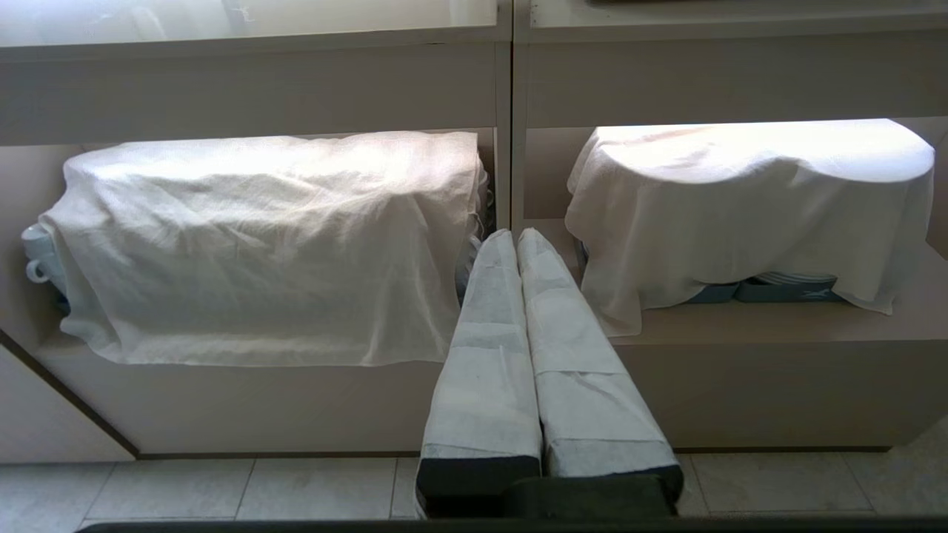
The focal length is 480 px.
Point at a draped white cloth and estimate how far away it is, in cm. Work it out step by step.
Location: (259, 244)
Endpoints: (30, 262), (466, 245)
Apparent size = sqrt((466 - 30)^2 + (262 - 245)^2) = 436 px
True size: about 74.1 cm
Distance = focal length * true size / apparent size = 480 * 74.1 / 436 = 81.6 cm
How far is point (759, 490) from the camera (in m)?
1.045
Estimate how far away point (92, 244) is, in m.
0.813
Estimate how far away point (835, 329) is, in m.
0.824
